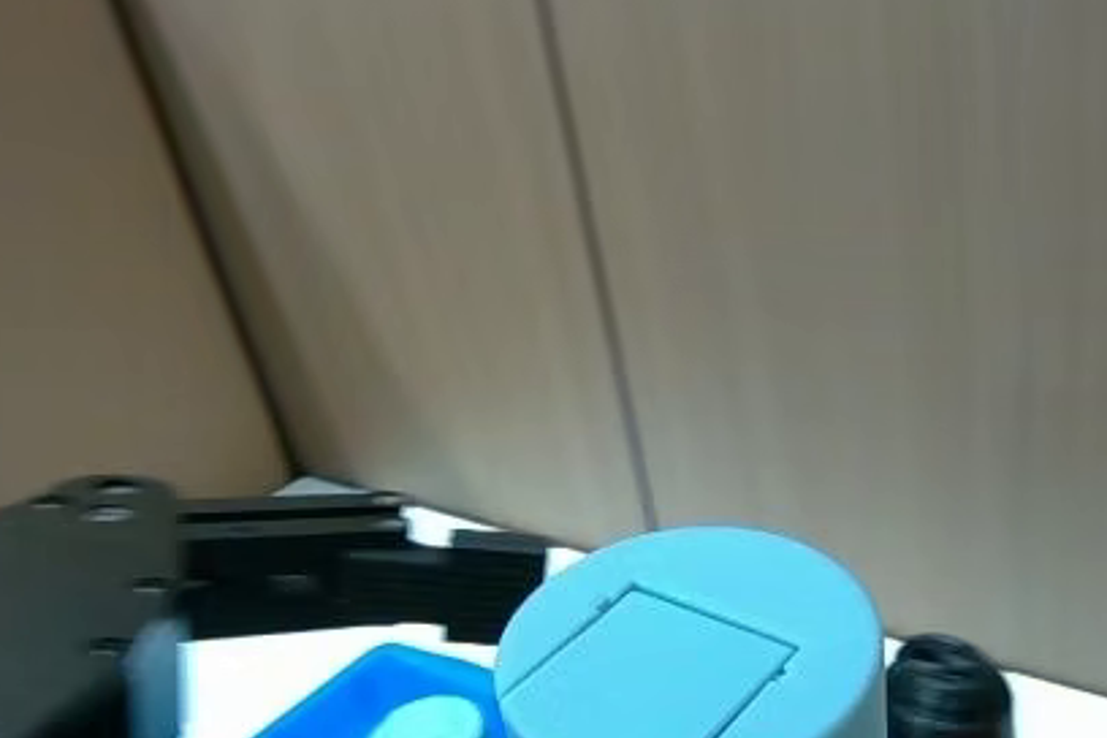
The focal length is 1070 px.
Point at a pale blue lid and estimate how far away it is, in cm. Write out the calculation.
Position in the image: (687, 682)
Endpoints: (505, 726), (884, 706)
Apparent size = √((884 - 505)² + (726 - 706)²) = 380 px
Actual size ≈ 4.1 cm
Depth = focal length × actual size / apparent size = 1070 × 4.1 / 380 = 11.5 cm
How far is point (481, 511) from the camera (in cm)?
77.3
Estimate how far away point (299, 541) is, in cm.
16.9
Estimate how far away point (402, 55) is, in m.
0.599
